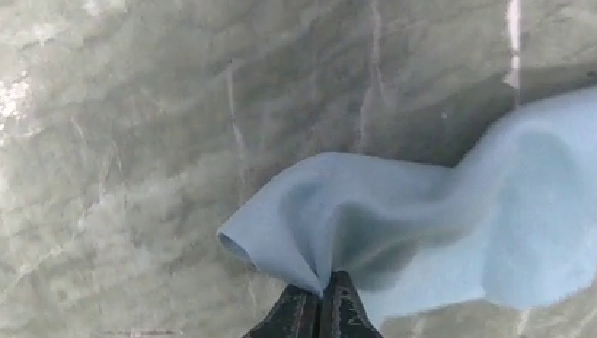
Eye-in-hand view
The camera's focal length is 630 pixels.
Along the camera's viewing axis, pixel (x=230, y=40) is 13.1 cm out.
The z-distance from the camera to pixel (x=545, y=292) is 16.7 cm.
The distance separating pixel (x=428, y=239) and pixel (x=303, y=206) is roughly 3.7 cm.
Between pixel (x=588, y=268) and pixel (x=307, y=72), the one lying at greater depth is pixel (x=588, y=268).
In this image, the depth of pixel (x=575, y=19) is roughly 14.6 cm.
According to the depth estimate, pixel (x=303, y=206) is 13.2 cm from the camera.
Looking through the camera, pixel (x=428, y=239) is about 15.2 cm away.
